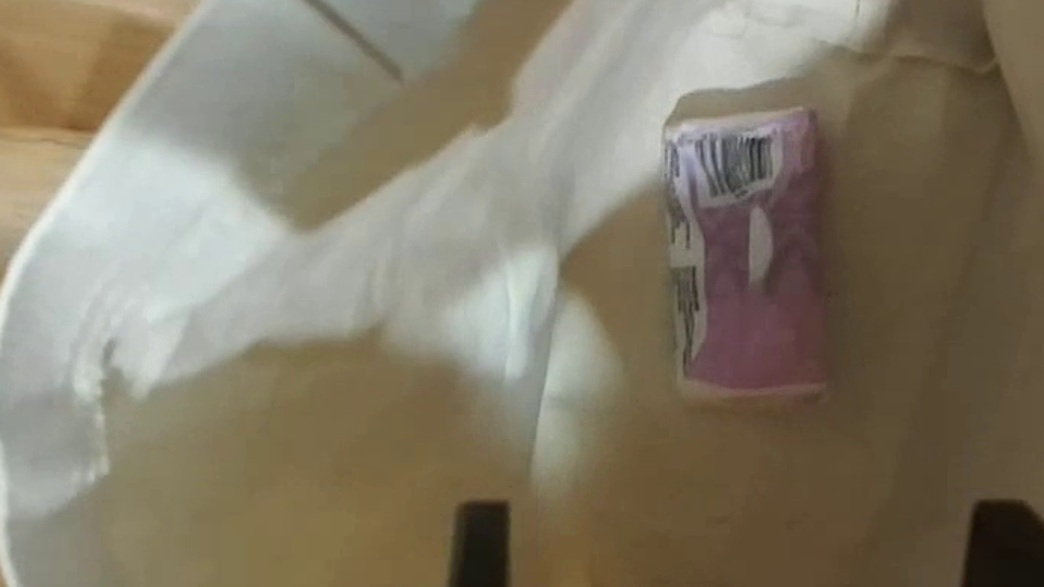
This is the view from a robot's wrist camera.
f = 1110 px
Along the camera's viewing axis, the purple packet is 42.9 centimetres out.
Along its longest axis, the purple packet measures 11.0 centimetres.
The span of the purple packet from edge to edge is 5.8 centimetres.
